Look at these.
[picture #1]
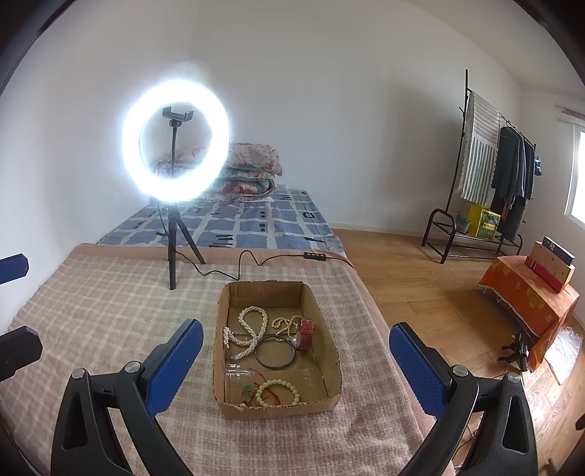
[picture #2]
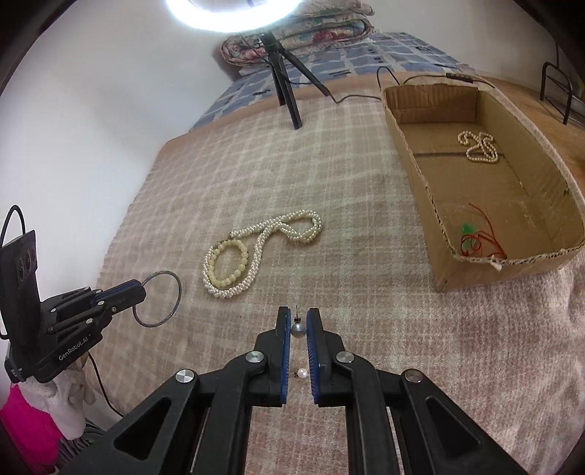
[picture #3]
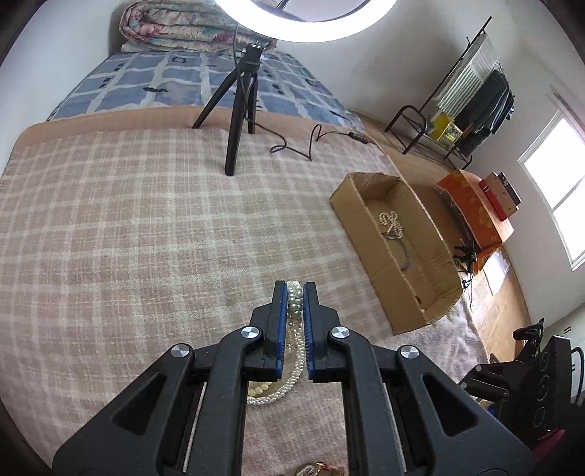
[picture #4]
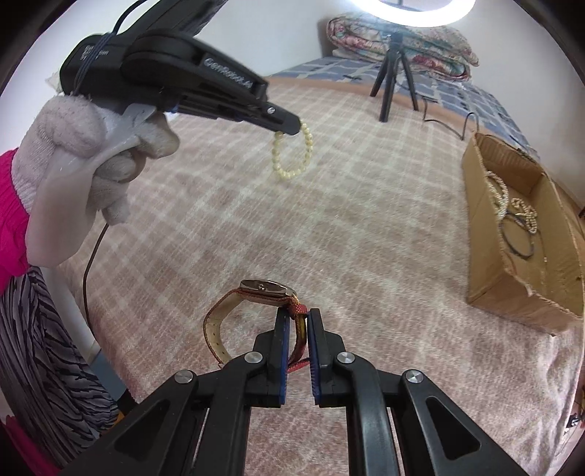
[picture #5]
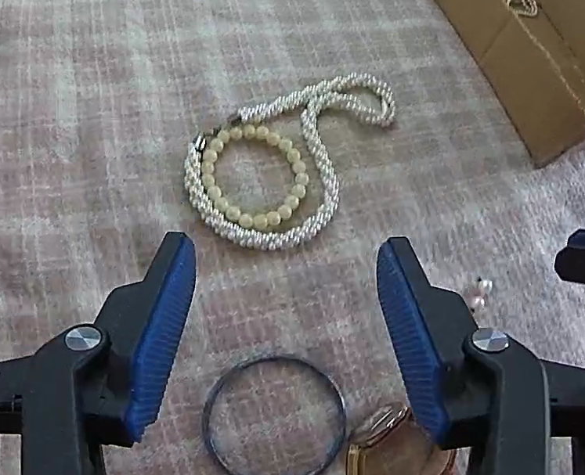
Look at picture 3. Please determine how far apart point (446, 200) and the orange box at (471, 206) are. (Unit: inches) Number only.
9.0
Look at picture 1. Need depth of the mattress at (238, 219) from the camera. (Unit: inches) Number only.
38.3
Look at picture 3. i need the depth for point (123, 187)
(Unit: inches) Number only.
9.4
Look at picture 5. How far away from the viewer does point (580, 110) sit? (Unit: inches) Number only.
11.0
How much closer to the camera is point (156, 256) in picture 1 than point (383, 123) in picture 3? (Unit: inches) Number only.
55.1
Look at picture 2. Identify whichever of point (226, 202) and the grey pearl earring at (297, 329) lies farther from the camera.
point (226, 202)
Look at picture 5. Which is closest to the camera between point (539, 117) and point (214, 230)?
point (214, 230)
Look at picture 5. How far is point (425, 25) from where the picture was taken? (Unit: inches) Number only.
13.8
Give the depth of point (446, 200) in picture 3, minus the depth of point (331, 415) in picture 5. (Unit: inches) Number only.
48.7
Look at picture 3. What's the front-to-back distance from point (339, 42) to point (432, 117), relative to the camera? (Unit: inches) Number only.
20.6
